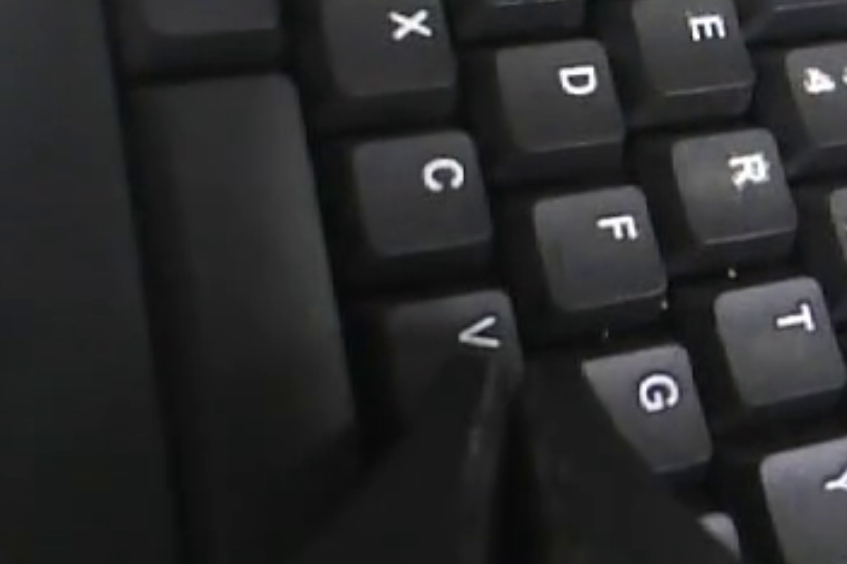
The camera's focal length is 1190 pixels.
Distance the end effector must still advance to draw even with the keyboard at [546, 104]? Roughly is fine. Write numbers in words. Thirty-five millimetres.
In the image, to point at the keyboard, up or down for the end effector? Up.
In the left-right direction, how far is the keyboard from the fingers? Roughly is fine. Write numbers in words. Right five millimetres.
